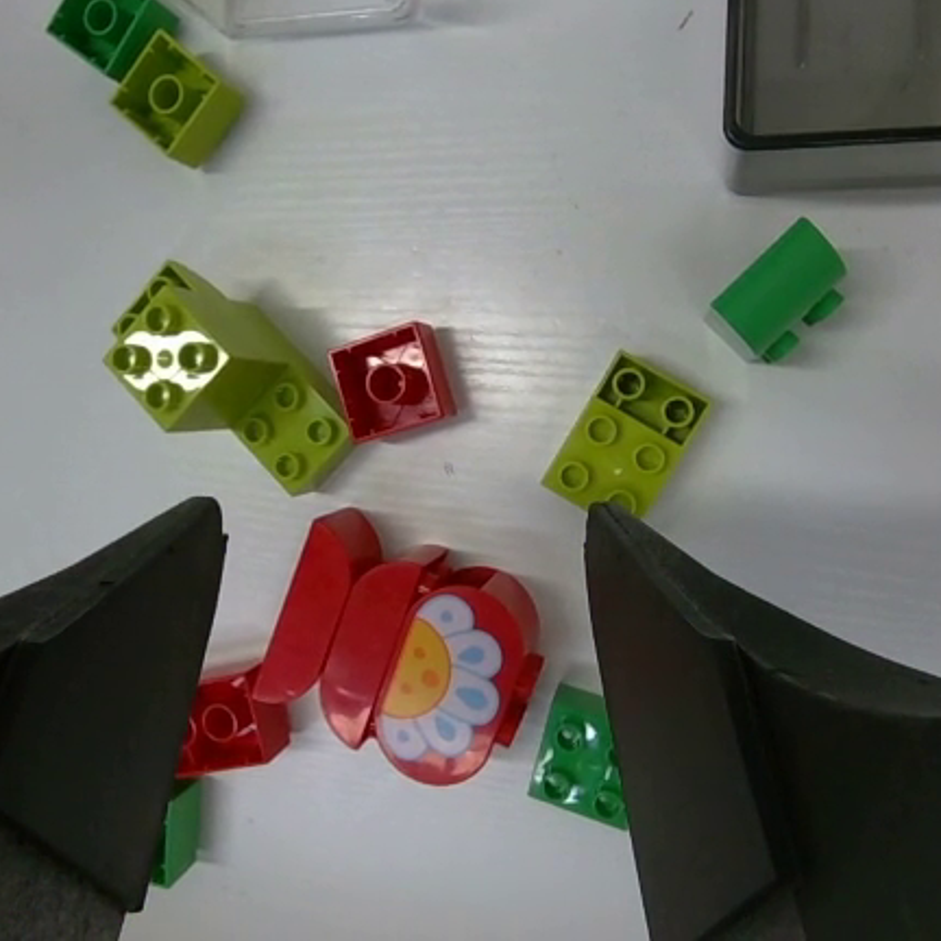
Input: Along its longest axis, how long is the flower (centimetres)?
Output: Around 4.7 centimetres.
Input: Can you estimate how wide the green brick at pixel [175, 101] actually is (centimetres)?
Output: Around 3.8 centimetres.
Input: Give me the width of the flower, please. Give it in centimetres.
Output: Around 3.2 centimetres.
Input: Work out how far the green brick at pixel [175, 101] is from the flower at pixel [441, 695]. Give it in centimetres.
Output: Around 22.1 centimetres.
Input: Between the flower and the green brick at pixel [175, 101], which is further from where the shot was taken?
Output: The green brick.
